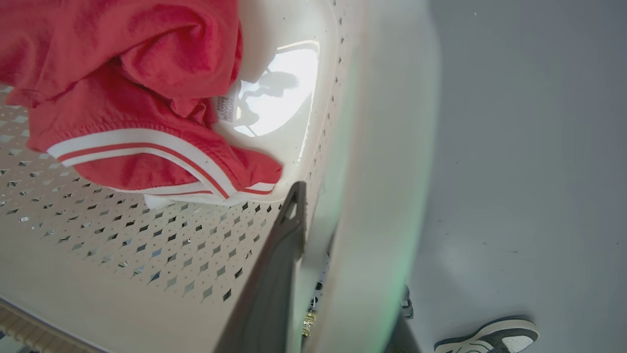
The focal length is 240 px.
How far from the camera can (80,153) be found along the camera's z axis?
0.158 m

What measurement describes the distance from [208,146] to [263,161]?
0.178 feet

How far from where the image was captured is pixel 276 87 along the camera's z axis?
0.694 feet

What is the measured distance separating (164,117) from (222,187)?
0.229 ft

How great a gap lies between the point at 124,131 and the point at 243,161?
0.090 m

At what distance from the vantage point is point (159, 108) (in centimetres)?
18.1

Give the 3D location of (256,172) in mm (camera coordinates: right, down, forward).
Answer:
(-52, -2, 232)

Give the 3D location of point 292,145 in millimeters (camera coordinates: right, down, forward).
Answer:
(-18, -27, 233)

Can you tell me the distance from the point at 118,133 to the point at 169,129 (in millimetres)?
32

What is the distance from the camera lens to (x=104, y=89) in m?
0.159

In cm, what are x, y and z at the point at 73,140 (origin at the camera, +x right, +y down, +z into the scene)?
(-15.5, -2.2, 15.4)

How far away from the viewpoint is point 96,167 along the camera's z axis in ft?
0.555

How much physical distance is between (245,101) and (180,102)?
0.184 ft

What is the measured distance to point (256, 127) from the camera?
231mm

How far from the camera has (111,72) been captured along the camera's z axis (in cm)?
16.3

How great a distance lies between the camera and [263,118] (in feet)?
0.744

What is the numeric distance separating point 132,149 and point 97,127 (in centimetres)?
2.6

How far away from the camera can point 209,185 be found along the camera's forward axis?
8.10 inches
